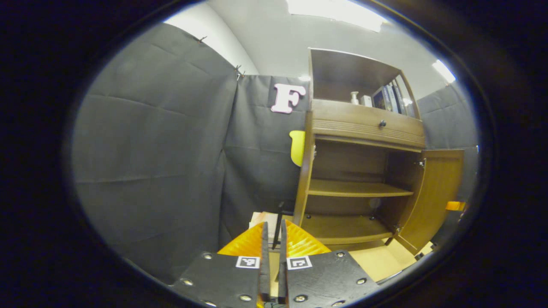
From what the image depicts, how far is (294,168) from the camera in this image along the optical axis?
1.00m

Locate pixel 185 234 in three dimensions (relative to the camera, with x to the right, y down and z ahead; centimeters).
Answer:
(-53.5, 54.7, 57.4)

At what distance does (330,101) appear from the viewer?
45.8 centimetres

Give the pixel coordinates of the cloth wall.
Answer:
(150,171)

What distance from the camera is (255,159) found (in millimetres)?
1013

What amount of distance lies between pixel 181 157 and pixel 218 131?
353mm

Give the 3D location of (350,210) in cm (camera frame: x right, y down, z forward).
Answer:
(52.6, 42.3, 75.5)

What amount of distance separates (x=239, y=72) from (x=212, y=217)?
1432 mm

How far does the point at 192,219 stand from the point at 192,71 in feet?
3.48

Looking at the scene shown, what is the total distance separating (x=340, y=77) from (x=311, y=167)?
0.75 meters

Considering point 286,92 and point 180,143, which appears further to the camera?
point 286,92

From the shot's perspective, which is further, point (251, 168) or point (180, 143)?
point (251, 168)

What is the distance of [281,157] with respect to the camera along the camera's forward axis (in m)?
1.01

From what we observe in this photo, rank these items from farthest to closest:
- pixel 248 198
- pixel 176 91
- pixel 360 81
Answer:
pixel 248 198 → pixel 360 81 → pixel 176 91

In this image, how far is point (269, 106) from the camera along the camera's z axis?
1.06m

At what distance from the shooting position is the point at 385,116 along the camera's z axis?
0.40 metres

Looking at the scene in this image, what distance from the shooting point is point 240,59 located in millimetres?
1444

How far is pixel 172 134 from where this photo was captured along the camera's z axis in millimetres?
568
